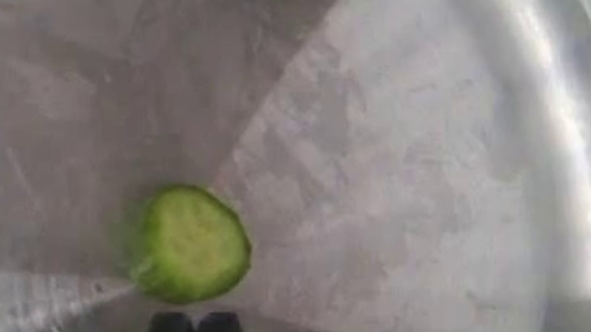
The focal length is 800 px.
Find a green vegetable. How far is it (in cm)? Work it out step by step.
Position in the image: (189, 248)
Edges: (131, 244), (249, 244)
Size in pixels = 249 − 131 = 118 px
True size ≈ 2.4 cm
Depth = focal length × true size ÷ size in pixels = 800 × 2.4 ÷ 118 = 16.3 cm
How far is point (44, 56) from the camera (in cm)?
16.4
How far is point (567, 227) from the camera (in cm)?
20.5
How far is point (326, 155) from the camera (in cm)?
18.5
